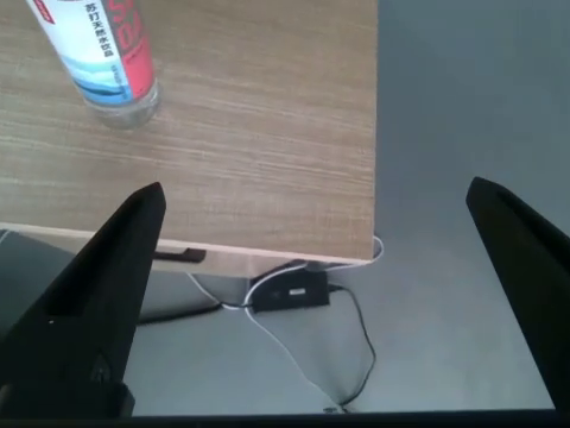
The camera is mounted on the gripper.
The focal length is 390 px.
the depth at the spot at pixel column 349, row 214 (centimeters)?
35.3 centimeters.
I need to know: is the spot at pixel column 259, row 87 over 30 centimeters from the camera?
Yes.
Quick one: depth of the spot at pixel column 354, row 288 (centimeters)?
101.5 centimeters.
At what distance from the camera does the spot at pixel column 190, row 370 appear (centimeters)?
93.2 centimeters.
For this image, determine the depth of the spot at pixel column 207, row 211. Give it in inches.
12.8 inches.
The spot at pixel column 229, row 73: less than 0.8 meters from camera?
Yes.
